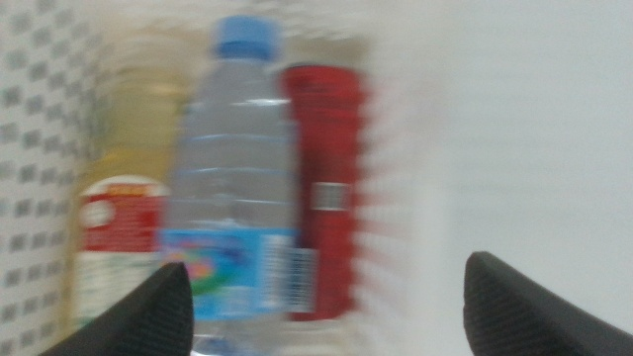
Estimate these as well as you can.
Which one is farther, camera-wise: the pale yellow bottle at (125, 188) or the red soda can at (326, 188)?
(A) the red soda can
(B) the pale yellow bottle
A
Can you tell how far the surface at (510, 172) is from the camera?
(A) 13 inches
(B) 8 inches
A
Compute the depth of the surface at (480, 69) in camera coordinates.
(A) 13 inches
(B) 58 inches
(C) 28 inches
A
How far does the camera sit from the surface at (167, 258)?
(A) 8 inches
(B) 4 inches
A
What's the camera depth reading for the surface at (252, 128)?
(A) 4 inches
(B) 9 inches
(C) 1 inch
(D) 2 inches
B
Which object has the greater depth, the surface at (123, 304) or the surface at (280, 166)?
(A) the surface at (280, 166)
(B) the surface at (123, 304)
A
